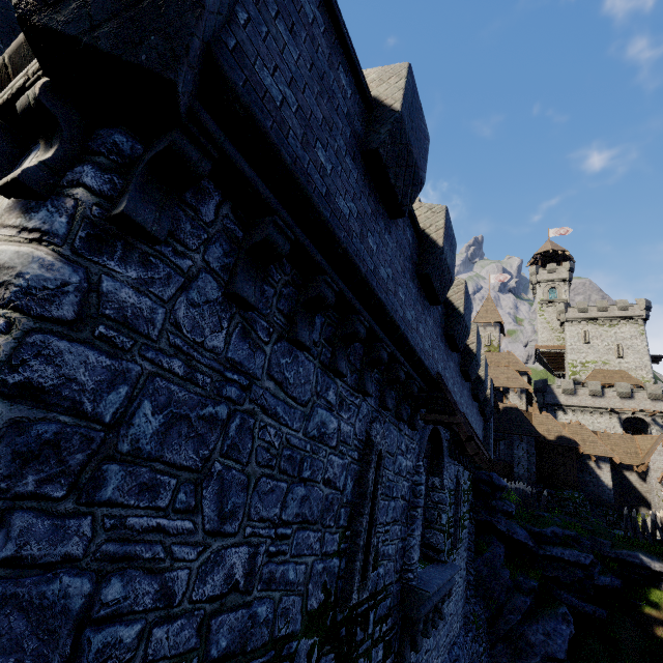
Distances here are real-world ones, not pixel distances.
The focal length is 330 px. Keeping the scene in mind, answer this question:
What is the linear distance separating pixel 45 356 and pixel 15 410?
1.02 feet

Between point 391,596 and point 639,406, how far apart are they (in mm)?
52551

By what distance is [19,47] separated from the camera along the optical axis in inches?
99.4

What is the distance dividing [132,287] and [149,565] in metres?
1.95

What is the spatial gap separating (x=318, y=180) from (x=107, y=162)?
2.00 meters

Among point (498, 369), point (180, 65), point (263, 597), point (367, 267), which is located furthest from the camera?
point (498, 369)

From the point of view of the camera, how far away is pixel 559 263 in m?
65.8

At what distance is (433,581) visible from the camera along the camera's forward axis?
295 inches

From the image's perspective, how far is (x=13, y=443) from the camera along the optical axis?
1.76m

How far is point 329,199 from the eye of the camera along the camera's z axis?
12.6 feet

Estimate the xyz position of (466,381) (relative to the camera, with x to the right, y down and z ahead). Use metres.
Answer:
(5.14, 1.91, 12.59)

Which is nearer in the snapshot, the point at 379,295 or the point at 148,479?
the point at 148,479

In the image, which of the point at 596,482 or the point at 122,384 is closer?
the point at 122,384

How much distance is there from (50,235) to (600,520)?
4030 centimetres

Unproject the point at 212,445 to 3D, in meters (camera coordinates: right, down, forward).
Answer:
(-1.01, 0.98, 2.83)

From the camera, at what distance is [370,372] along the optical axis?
18.2 ft

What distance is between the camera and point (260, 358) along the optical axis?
336cm

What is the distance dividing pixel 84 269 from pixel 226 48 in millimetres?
1960

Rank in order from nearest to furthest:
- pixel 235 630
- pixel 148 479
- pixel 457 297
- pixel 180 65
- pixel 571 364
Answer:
pixel 180 65, pixel 148 479, pixel 235 630, pixel 457 297, pixel 571 364

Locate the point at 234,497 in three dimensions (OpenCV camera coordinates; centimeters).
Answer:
(-88, 152, 303)

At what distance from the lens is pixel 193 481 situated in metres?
2.65

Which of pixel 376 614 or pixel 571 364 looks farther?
pixel 571 364

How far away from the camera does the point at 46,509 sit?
183cm
